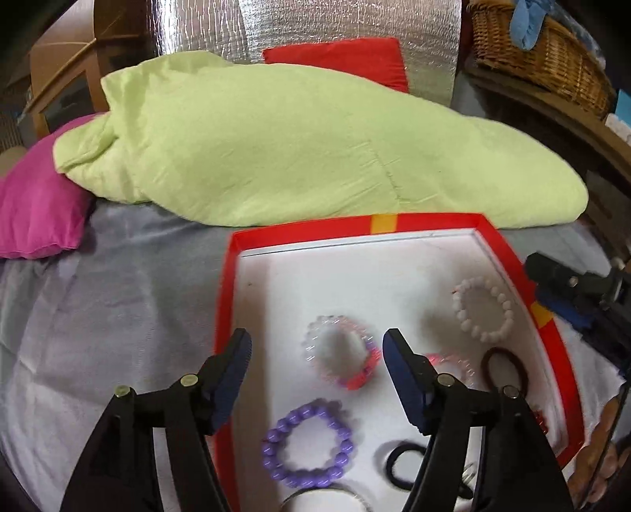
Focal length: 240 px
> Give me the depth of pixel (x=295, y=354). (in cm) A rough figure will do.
The camera is 16 cm from pixel (x=295, y=354).
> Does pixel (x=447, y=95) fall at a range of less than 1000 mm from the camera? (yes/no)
Yes
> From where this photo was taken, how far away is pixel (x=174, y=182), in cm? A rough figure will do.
20 cm, roughly.
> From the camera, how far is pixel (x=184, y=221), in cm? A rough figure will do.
I'd say 27 cm.
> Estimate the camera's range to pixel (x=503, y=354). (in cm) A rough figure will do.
Somewhere near 14 cm.
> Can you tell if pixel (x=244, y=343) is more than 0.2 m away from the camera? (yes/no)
No
